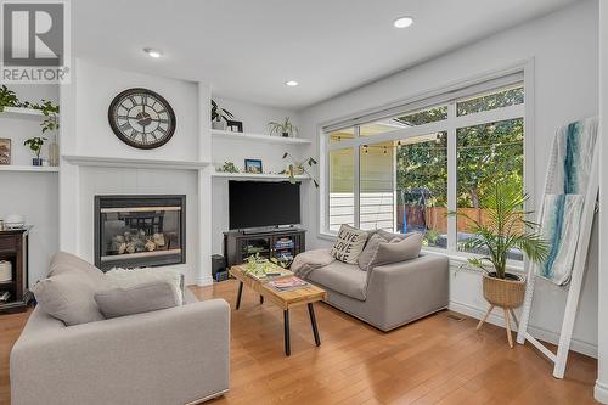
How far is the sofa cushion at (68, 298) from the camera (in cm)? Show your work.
Endpoints: (34, 287), (98, 287)
Physical size ≈ 33.6 cm
Size in pixels = 98 - 34 = 64 px
Focal length ≈ 320 px
Distance = focal length · physical size / size in pixels = 320 · 33.6 / 64 = 168.0 cm
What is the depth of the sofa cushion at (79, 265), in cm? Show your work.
Endpoints: (48, 270), (103, 272)
Physical size ≈ 39.4 cm
Size in pixels = √((103 - 48)² + (272 - 270)²) = 55 px
Distance = focal length · physical size / size in pixels = 320 · 39.4 / 55 = 229.2 cm
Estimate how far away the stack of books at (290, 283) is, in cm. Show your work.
Endpoints: (271, 286), (306, 281)
Physical size ≈ 30.4 cm
Size in pixels = √((306 - 271)² + (286 - 281)²) = 35 px
Distance = focal length · physical size / size in pixels = 320 · 30.4 / 35 = 277.9 cm
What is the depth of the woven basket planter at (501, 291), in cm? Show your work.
Endpoints: (482, 291), (525, 291)
Physical size ≈ 34.7 cm
Size in pixels = 525 - 482 = 43 px
Distance = focal length · physical size / size in pixels = 320 · 34.7 / 43 = 258.2 cm
